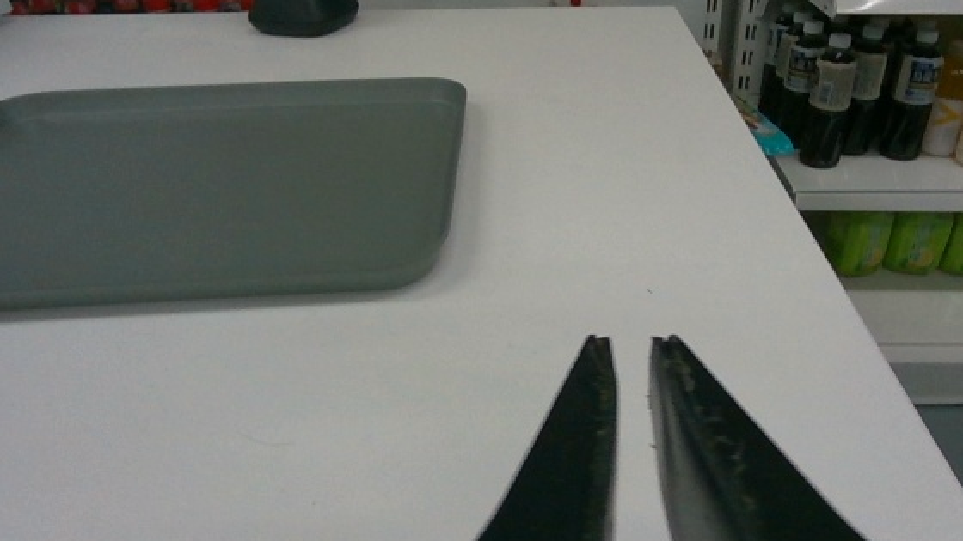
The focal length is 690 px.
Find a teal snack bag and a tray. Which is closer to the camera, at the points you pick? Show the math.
Teal snack bag: pixel (919, 236), depth ≈ 123.4 cm
Tray: pixel (337, 210), depth ≈ 40.0 cm
Comparison: 40.0 < 123.4
Answer: tray
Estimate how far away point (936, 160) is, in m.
1.13
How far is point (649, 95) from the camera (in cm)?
56.4
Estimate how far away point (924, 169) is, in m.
1.09
